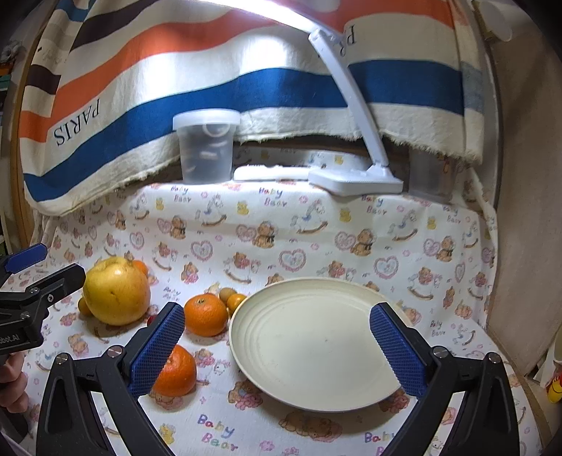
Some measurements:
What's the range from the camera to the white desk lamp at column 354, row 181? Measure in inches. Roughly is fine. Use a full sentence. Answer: Along the camera's viewing axis, the white desk lamp at column 354, row 181 is 10 inches out.
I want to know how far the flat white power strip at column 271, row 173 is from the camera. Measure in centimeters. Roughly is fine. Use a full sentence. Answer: Along the camera's viewing axis, the flat white power strip at column 271, row 173 is 32 centimeters out.
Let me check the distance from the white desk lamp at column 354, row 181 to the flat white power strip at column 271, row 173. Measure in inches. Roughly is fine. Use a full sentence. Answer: The 3D distance between the white desk lamp at column 354, row 181 and the flat white power strip at column 271, row 173 comes to 5 inches.
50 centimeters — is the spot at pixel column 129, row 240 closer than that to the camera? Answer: Yes.
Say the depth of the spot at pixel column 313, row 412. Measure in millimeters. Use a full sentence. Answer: Relative to the camera, the spot at pixel column 313, row 412 sits at a depth of 134 millimeters.
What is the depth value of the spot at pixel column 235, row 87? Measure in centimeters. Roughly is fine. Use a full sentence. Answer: The distance between the lens and the spot at pixel column 235, row 87 is 30 centimeters.
